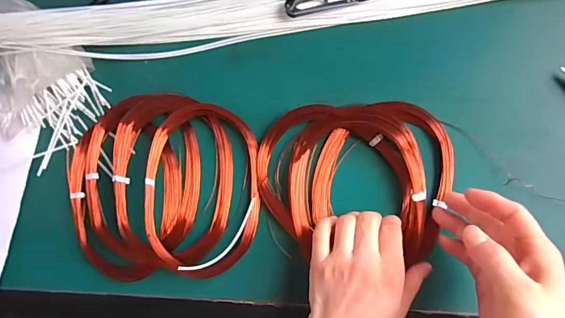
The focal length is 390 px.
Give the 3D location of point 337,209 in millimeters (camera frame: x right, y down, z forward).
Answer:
(53, 47, 361)

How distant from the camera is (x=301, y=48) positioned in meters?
0.40

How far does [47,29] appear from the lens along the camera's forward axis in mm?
447

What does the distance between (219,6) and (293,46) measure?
88mm

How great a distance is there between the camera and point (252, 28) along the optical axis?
41.8 cm

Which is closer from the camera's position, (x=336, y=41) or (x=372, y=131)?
(x=372, y=131)

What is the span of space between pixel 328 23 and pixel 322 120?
9.9 cm

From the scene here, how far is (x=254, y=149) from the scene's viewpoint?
0.39m

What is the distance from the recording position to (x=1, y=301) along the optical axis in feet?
2.54

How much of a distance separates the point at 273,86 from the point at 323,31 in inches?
2.84

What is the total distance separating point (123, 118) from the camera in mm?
408

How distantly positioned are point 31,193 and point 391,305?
0.39 meters

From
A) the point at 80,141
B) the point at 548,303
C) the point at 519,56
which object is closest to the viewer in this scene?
the point at 548,303

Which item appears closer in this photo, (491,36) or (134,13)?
(491,36)

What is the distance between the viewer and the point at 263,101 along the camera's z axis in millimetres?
409

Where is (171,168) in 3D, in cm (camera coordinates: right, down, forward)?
(-10.9, 1.1, 40.5)

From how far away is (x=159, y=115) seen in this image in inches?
16.41

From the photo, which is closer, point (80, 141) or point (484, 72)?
point (484, 72)

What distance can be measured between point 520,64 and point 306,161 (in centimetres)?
21.5

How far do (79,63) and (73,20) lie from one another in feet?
0.14

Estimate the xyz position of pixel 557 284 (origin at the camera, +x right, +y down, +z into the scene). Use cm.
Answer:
(17.5, 7.9, 23.0)

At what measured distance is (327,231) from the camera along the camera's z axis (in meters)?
0.32

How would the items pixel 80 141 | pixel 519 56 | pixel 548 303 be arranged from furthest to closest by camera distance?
pixel 80 141, pixel 519 56, pixel 548 303
